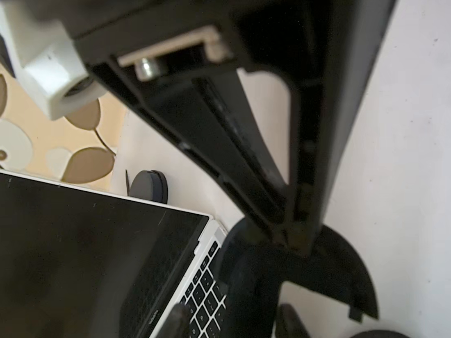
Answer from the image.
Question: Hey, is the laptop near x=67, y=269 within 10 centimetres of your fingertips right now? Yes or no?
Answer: no

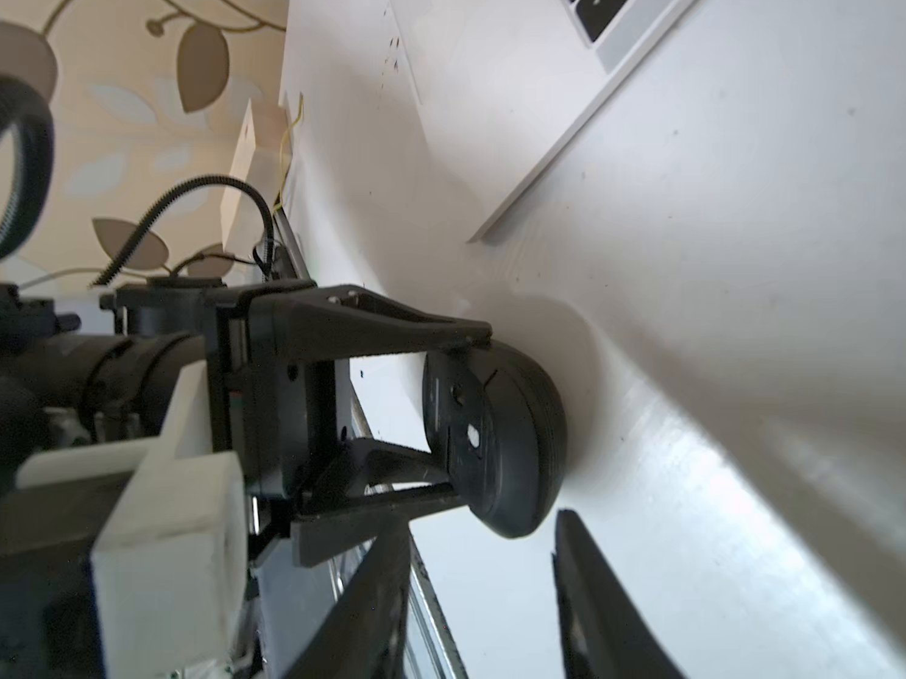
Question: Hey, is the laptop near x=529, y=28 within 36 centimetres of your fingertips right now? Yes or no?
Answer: yes

